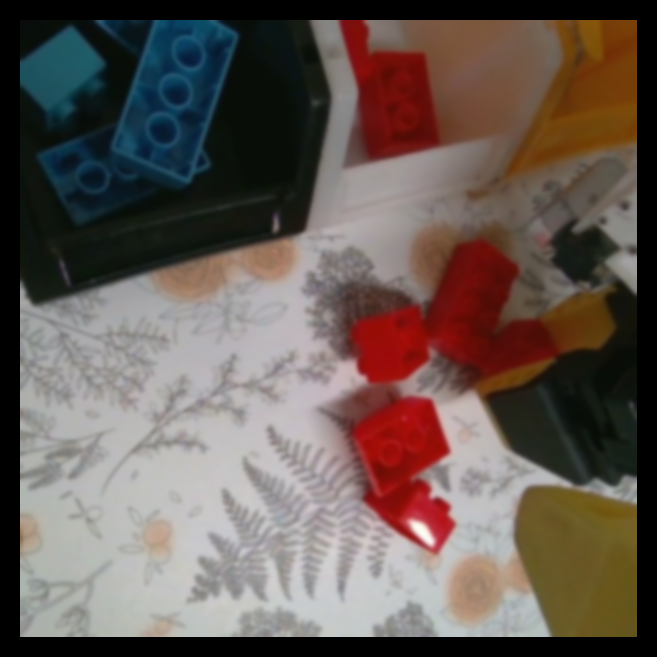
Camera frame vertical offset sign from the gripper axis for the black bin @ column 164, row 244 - up
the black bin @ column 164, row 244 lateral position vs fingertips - left: 4 centimeters
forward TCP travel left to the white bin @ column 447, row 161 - 18 centimeters
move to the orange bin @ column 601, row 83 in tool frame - right: 21 centimeters, up: 7 centimeters, forward: 28 centimeters
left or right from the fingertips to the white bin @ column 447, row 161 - right
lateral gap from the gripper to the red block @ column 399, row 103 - right: 7 centimeters
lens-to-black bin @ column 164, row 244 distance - 20 centimeters
